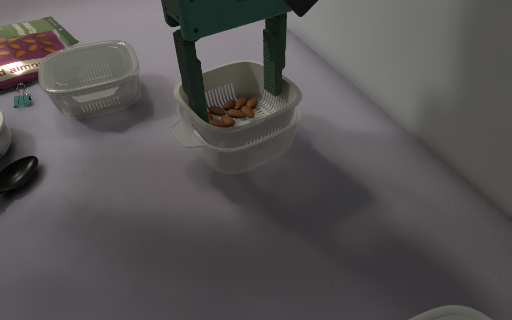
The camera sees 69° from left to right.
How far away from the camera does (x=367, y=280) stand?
0.30m

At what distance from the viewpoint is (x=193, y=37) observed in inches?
11.83

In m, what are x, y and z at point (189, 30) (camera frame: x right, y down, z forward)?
(-0.053, -0.103, 0.295)

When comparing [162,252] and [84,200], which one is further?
[84,200]

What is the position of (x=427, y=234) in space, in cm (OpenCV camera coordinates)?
(15.4, 6.7, 33.3)

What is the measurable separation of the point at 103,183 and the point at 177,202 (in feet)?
0.28

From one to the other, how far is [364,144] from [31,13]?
27.71 inches

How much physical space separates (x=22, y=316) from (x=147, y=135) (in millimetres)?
225

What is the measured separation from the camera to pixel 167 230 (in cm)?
34.4

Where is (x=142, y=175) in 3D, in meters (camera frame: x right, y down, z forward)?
(-0.121, 0.017, 0.397)

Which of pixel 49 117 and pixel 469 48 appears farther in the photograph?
pixel 49 117

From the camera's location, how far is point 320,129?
1.467 ft

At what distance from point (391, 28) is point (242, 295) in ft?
1.08

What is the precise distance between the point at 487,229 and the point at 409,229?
70mm

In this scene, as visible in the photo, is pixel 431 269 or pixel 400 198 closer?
pixel 431 269

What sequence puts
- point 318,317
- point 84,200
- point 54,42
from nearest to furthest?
1. point 318,317
2. point 84,200
3. point 54,42

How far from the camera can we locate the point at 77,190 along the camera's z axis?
383 mm

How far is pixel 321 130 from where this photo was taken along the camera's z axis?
44.6 centimetres

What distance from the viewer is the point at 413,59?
0.40 m

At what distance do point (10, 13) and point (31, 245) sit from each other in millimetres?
618

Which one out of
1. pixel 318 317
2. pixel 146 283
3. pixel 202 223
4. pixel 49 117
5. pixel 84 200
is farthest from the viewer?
pixel 49 117

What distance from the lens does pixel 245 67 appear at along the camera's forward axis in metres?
0.44

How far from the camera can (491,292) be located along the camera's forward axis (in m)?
0.29
